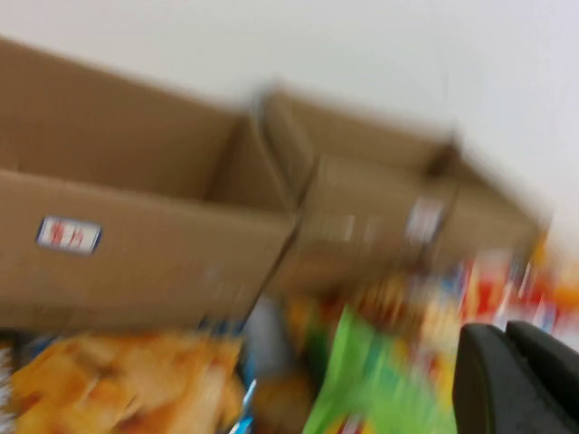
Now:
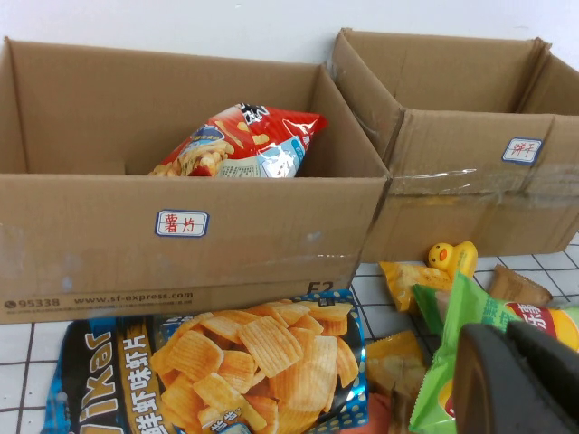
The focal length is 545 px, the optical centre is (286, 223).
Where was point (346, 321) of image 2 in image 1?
[236, 356]
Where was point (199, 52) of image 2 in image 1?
[122, 69]
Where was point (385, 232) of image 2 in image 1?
[287, 277]
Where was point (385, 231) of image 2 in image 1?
[287, 275]
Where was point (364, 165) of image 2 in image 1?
[274, 206]
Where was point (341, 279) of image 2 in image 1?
[238, 313]
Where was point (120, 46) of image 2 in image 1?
[38, 46]
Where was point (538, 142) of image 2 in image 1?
[438, 208]
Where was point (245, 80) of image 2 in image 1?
[167, 104]
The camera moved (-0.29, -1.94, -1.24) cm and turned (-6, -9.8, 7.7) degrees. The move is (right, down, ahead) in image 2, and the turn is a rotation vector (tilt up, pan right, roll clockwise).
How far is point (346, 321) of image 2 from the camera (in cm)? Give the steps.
In image 1: (236, 356)
Lens distortion: small
Without the rotation = (236, 356) rotated by (6, 9.8, -7.7) degrees = (343, 296)
Parallax in y = 296 − 321 = -25 px
Pixels from centre = 296 − 223 = 73 px
Depth = (focal length × move down − pixels from centre × move ahead) ÷ parallax = (545 × (-1.94) − 73 × (-1.24)) ÷ (-25) = (-1057.3 − (-90.52)) ÷ (-25) = -966.78 ÷ (-25) = 38.7 cm
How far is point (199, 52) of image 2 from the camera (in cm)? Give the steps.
In image 1: (122, 69)
Lens distortion: small
Without the rotation = (122, 69) rotated by (6, 9.8, -7.7) degrees = (193, 30)
Parallax in y = 30 − 52 = -22 px
Pixels from centre = 30 − 223 = -193 px
Depth = (focal length × move down − pixels from centre × move ahead) ÷ parallax = (545 × (-1.94) − (-193) × (-1.24)) ÷ (-22) = (-1057.3 − 239.32) ÷ (-22) = -1296.62 ÷ (-22) = 58.9 cm
